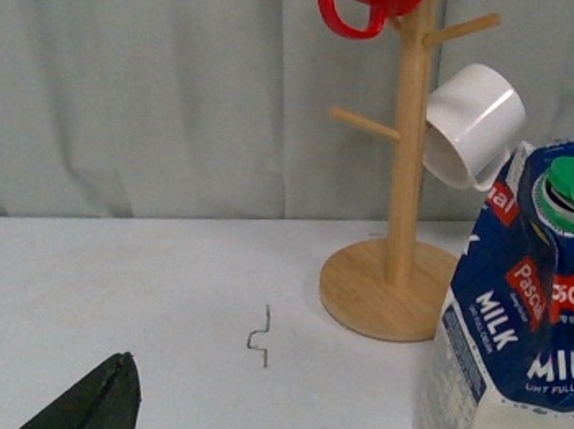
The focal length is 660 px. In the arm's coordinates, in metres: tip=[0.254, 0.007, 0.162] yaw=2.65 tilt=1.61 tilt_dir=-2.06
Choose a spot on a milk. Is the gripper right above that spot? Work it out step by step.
Milk: at (515, 344)
Where the gripper would land: below the picture
Gap right in the picture: about 0.081 m
Gap up in the picture: about 0.166 m
Picture right, in the arm's axes = (cos(yaw), sin(yaw)) = (cos(2.65), sin(2.65)) = (-0.882, 0.472)
Picture up, in the arm's axes = (-sin(yaw), cos(yaw)) = (-0.472, -0.882)
Move = gap right * picture right + gap up * picture up = 0.081 * (-0.882, 0.472) + 0.166 * (-0.472, -0.882) = (-0.150, -0.108) m
Target = tip + move = (0.254, 0.007) + (-0.150, -0.108) = (0.104, -0.101) m
Distance to move = sqrt((-0.150)^2 + (-0.108)^2) = 0.185 m
Lined up (within 0.02 m)? 0.185 >= 0.02, so no
